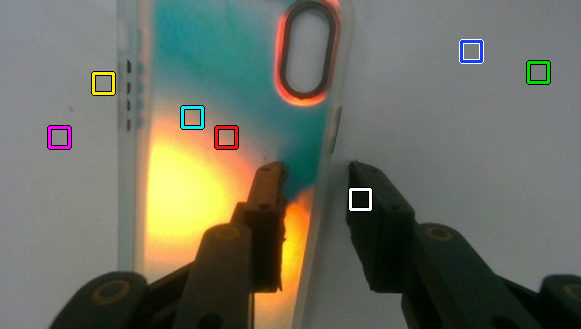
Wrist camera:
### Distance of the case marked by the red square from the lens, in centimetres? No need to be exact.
11

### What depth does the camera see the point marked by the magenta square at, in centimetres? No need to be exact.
12

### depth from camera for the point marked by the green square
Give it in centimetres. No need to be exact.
9

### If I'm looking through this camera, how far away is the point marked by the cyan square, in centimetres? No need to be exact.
11

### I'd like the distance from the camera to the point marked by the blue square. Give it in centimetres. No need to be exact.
9

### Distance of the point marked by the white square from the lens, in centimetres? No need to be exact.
8

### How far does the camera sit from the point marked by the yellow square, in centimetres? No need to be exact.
11

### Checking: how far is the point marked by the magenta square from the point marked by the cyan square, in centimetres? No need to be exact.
6

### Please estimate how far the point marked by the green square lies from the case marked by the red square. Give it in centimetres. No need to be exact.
10

